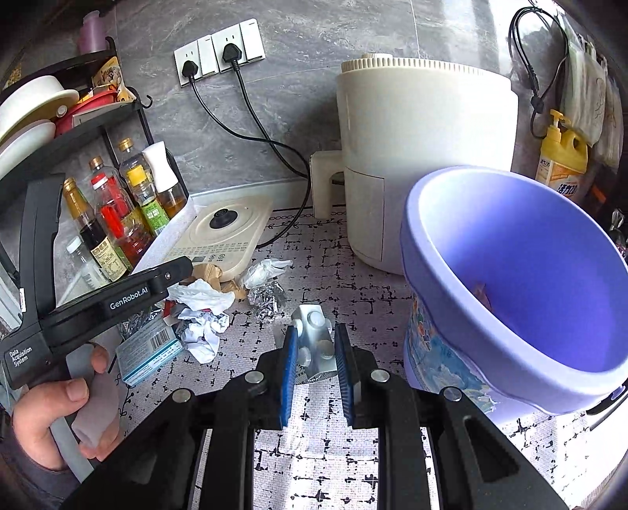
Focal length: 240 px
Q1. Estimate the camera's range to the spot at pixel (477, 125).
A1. I'd say 5.6 inches.

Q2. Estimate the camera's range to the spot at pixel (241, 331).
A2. I'd say 10.9 inches.

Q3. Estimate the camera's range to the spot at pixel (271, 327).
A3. I'd say 10.8 inches.

